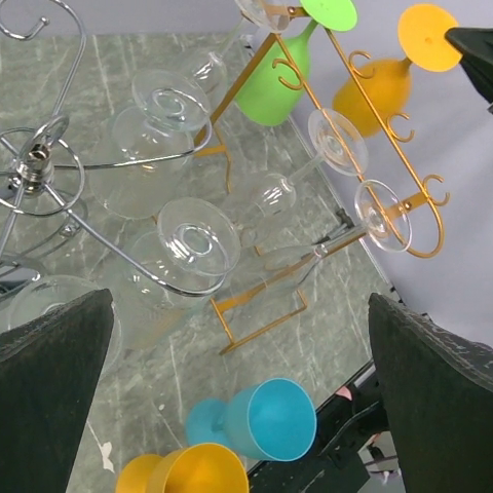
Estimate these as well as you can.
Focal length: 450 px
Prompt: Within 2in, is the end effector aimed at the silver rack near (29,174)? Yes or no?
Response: No.

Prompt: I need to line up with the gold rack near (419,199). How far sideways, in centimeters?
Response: It's 17cm to the right.

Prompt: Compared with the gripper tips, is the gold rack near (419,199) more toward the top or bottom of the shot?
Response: The gold rack near (419,199) is nearer the top of the shot than the gripper tips.

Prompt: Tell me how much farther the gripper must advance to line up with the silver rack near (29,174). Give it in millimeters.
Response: About 105mm.

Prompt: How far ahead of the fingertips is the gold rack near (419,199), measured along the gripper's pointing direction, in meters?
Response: 0.24m forward.

